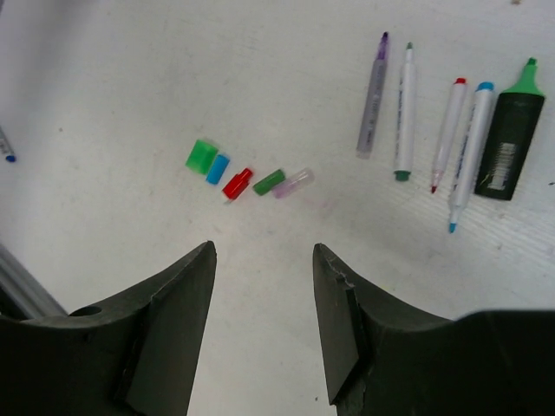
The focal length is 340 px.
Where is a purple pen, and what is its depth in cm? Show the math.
Location: (367, 134)
Edges: (362, 158), (387, 32)
Size in pixels = sqrt((387 - 362)**2 + (158 - 32)**2) = 128 px
True size ~ 10.6 cm
Depth = focal length * true size / size in pixels = 340 * 10.6 / 128 = 28.2 cm
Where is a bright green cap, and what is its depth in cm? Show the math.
Location: (203, 153)
Edges: (195, 171), (208, 143)
Size in pixels = sqrt((208 - 195)**2 + (171 - 143)**2) = 31 px
True size ~ 3.2 cm
Depth = focal length * true size / size in pixels = 340 * 3.2 / 31 = 35.1 cm
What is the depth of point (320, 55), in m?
0.31
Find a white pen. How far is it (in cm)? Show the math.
Location: (457, 94)
Edges: (431, 191), (462, 78)
Size in pixels = sqrt((462 - 431)**2 + (191 - 78)**2) = 117 px
True size ~ 8.8 cm
Depth = focal length * true size / size in pixels = 340 * 8.8 / 117 = 25.6 cm
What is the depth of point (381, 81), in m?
0.28
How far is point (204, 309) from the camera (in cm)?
12.9
